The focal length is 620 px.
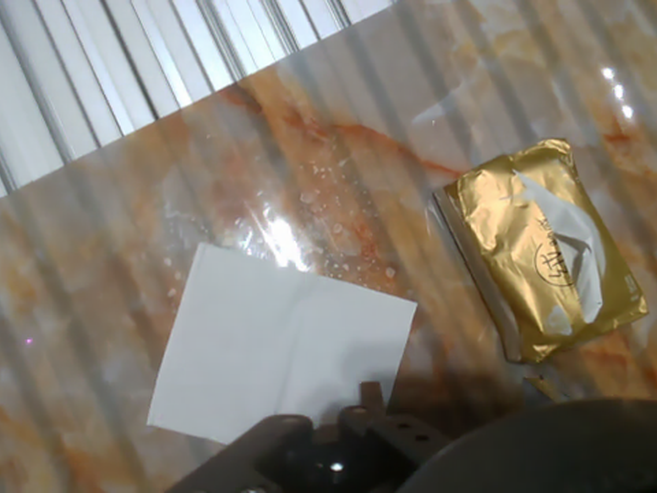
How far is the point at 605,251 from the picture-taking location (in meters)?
0.406

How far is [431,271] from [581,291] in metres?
0.109

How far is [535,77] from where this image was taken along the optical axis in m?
0.475

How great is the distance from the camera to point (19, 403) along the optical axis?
0.440 m

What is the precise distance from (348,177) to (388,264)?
0.236 feet

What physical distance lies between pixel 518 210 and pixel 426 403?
15.4cm

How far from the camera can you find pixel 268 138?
464 mm

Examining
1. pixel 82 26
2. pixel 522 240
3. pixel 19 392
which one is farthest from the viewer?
pixel 82 26

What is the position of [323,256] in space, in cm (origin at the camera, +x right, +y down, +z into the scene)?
(-0.4, 0.8, 45.6)

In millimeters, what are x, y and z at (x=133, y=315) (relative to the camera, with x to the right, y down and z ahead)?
(-139, 49, 448)

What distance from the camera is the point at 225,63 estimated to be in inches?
18.54

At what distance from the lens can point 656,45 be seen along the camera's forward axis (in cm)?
48.0

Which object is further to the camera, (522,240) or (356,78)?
(356,78)

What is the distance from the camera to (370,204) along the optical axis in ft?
1.512

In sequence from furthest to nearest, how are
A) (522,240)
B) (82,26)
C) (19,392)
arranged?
(82,26)
(19,392)
(522,240)

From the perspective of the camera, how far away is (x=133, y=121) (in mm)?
465

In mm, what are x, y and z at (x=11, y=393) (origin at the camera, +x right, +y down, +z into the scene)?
(-221, 103, 441)

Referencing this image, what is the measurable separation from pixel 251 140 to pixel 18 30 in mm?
190

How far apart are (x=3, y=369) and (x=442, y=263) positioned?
321 millimetres

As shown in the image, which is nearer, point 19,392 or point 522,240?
point 522,240

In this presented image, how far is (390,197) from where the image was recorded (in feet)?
1.515

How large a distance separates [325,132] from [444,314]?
0.162 m

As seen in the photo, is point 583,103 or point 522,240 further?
point 583,103
